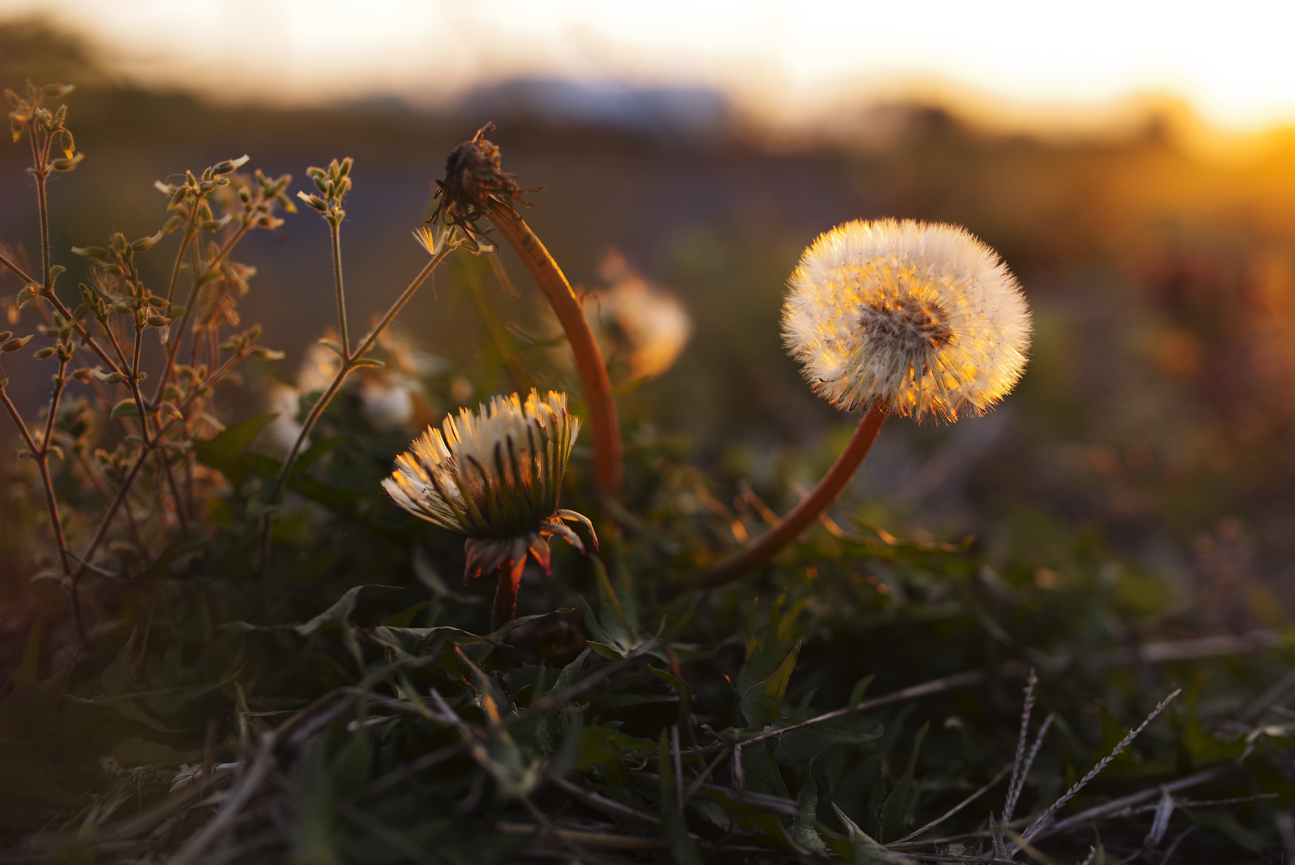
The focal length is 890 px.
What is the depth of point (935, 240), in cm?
13.5
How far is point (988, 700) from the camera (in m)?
0.184
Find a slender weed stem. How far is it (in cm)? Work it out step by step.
Pixel: (337, 385)
Edges: (262, 569), (446, 245)
Apparent span = √((446 - 262)² + (569 - 245)²) = 373 px
Actual span ≈ 5.6 cm
Distance from the camera = focal length · actual span / apparent span = 890 · 5.6 / 373 = 13.4 cm
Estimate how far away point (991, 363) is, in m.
0.134
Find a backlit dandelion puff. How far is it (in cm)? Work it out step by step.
Pixel: (895, 341)
Edges: (719, 582), (970, 235)
Apparent span = √((970 - 719)² + (582 - 235)²) = 428 px
Actual span ≈ 6.4 cm
Distance from the camera = focal length · actual span / apparent span = 890 · 6.4 / 428 = 13.3 cm
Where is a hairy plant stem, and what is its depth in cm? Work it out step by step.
Pixel: (58, 381)
Edges: (35, 121), (78, 638)
Apparent span = √((78 - 35)² + (638 - 121)²) = 519 px
Actual span ≈ 7.4 cm
Distance from the camera = focal length · actual span / apparent span = 890 · 7.4 / 519 = 12.7 cm
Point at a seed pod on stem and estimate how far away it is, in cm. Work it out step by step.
Pixel: (495, 204)
Edges: (461, 144), (619, 487)
Apparent span = √((619 - 461)² + (487 - 144)²) = 378 px
Actual span ≈ 5.7 cm
Distance from the camera = focal length · actual span / apparent span = 890 · 5.7 / 378 = 13.4 cm
